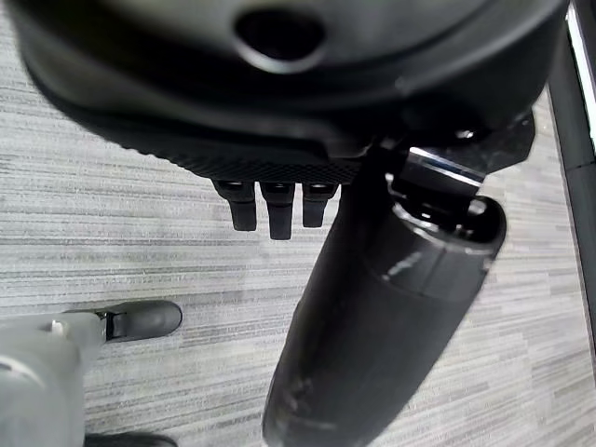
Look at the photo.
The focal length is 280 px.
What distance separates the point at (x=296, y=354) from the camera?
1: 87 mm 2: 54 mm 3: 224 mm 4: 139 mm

1

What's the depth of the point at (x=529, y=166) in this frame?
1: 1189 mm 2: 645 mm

1

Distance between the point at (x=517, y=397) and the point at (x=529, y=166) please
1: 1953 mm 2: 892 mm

2

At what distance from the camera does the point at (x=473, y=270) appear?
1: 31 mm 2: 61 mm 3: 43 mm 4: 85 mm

2

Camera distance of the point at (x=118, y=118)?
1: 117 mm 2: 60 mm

2

